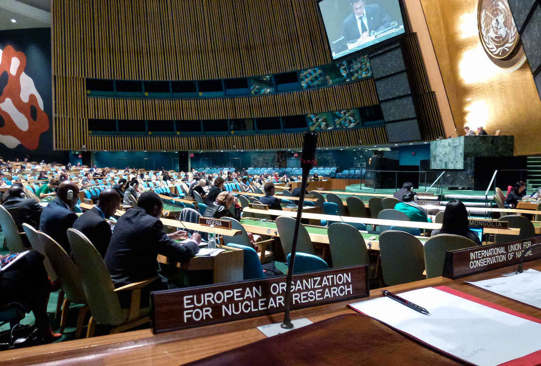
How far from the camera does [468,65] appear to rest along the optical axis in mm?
12430

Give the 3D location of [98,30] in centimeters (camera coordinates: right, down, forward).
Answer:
(-1044, -925, 2056)

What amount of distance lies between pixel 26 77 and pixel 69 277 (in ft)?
78.7

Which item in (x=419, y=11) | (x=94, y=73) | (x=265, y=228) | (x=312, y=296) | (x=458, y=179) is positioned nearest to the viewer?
(x=312, y=296)

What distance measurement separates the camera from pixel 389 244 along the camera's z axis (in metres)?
2.91

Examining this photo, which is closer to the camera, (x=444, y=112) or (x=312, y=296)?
(x=312, y=296)

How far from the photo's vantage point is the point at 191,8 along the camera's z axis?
2050cm

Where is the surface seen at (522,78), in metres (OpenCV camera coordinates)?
(7.84, -3.26, 10.58)

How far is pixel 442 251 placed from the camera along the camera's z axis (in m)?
2.54

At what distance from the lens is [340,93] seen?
17.8 m

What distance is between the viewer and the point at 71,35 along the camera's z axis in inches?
794

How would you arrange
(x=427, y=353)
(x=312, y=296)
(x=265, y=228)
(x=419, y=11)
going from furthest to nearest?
1. (x=419, y=11)
2. (x=265, y=228)
3. (x=312, y=296)
4. (x=427, y=353)

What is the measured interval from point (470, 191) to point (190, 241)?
9773 millimetres

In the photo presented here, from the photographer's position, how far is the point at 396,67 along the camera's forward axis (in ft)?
47.1

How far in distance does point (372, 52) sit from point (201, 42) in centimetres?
1110

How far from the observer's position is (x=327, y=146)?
1891 centimetres

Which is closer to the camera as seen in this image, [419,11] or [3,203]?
[3,203]

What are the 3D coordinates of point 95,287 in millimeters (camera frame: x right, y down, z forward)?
(-1093, 654, 2125)

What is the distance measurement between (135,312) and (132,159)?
23.3 metres

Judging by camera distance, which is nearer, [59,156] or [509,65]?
[509,65]

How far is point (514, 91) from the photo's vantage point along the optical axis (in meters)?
10.9

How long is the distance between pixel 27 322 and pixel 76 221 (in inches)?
42.4

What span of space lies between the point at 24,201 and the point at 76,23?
20480 millimetres
